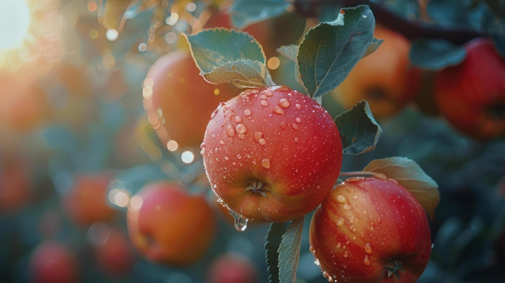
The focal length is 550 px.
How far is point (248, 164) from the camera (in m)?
0.262
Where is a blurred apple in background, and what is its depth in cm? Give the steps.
Location: (382, 77)
Endpoints: (350, 107), (409, 42)
Size in pixels = sqrt((409 - 350)^2 + (107 - 42)^2) = 88 px
True size: about 7.2 cm
Depth = focal length * true size / size in pixels = 550 * 7.2 / 88 = 45.0 cm
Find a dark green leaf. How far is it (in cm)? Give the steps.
Location: (334, 49)
Endpoints: (305, 87), (368, 8)
Size in pixels = sqrt((368 - 305)^2 + (87 - 8)^2) = 101 px
True size: about 5.5 cm
Depth = focal length * true size / size in pixels = 550 * 5.5 / 101 = 30.0 cm
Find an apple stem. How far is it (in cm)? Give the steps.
Location: (364, 173)
Endpoints: (340, 172), (387, 177)
Size in pixels = sqrt((387 - 340)^2 + (177 - 172)^2) = 47 px
True size: about 2.7 cm
Depth = focal length * true size / size in pixels = 550 * 2.7 / 47 = 31.6 cm
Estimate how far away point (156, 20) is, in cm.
40.5
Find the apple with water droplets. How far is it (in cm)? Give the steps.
Location: (271, 153)
Endpoints: (202, 149), (341, 158)
Size in pixels = sqrt((341 - 202)^2 + (158 - 149)^2) = 139 px
True size: about 6.9 cm
Depth = focal length * true size / size in pixels = 550 * 6.9 / 139 = 27.3 cm
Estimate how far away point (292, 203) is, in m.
0.270
